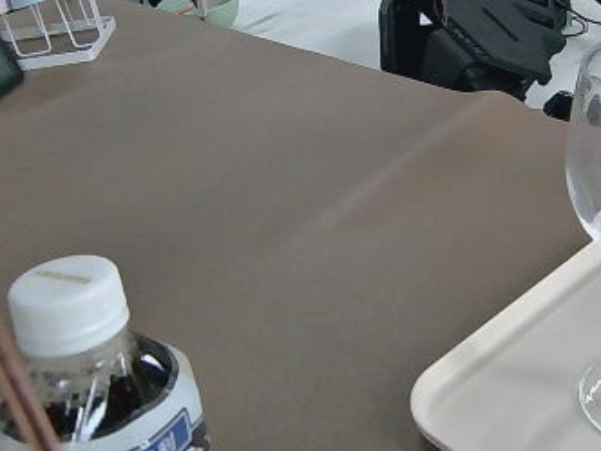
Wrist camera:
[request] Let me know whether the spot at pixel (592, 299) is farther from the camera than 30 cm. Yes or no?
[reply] Yes
